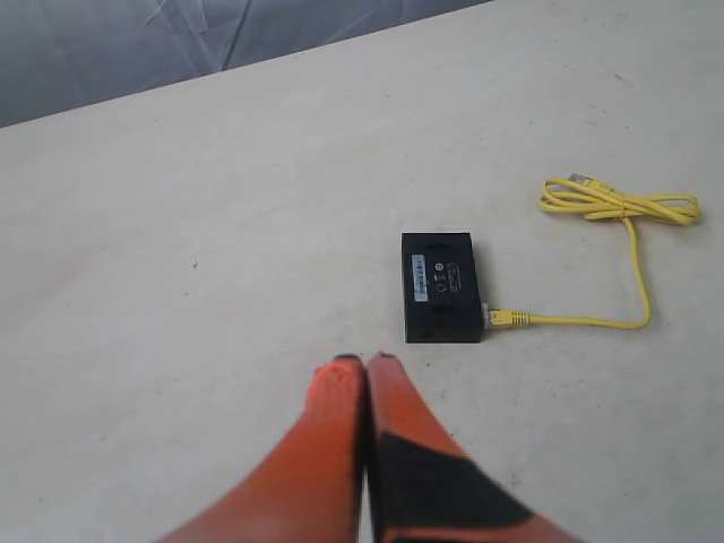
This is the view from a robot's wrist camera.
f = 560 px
Query: Depth to the spot at pixel (361, 275), please. Tell me briefly.
Result: 44.0 centimeters from the camera.
Query: Between the spot at pixel (609, 354) and the spot at pixel (675, 45), what's the distance? Answer in a sentence.
Result: They're about 40.9 centimeters apart.
Query: How far does the spot at pixel (154, 69) sit from the spot at pixel (361, 275)? Answer in a sentence.
Result: The distance is about 41.3 centimeters.
Query: Not the pixel distance, the real one: how far is the spot at pixel (661, 474) from the spot at pixel (151, 342)? Tell me briefly.
Result: Close to 35.1 centimeters.
Query: Say whether the spot at pixel (675, 45) is located less than 40 centimeters from the camera that shot this.
Result: No.
Query: depth of the spot at pixel (151, 342)
Answer in a sentence.
Result: That's 40.7 centimeters.
